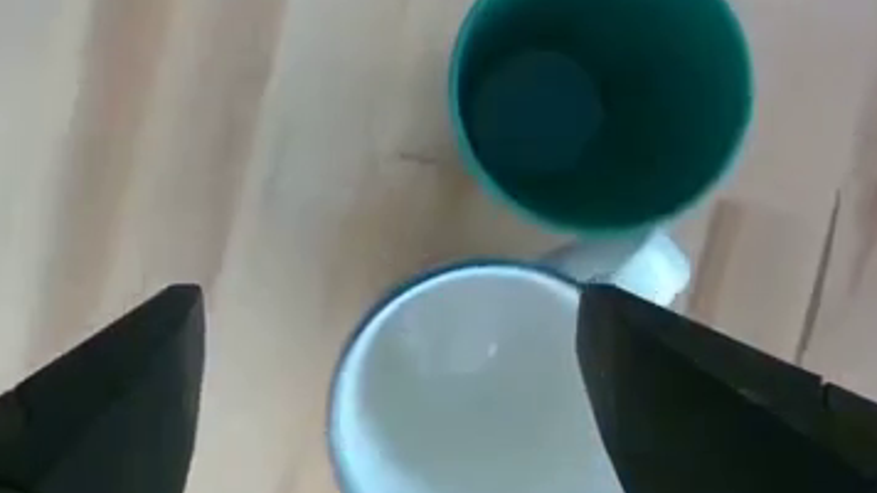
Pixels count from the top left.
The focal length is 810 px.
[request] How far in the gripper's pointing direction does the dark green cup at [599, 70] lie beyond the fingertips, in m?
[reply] 0.197 metres from the fingertips.
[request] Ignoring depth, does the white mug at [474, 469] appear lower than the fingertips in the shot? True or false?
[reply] True.
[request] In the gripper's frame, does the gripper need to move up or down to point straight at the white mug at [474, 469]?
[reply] Move down.
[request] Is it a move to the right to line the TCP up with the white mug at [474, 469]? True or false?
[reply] true
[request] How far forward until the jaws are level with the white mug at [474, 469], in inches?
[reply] 3.0 inches or so.
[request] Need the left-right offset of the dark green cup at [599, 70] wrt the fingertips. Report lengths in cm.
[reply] Looks like 8.7 centimetres right.
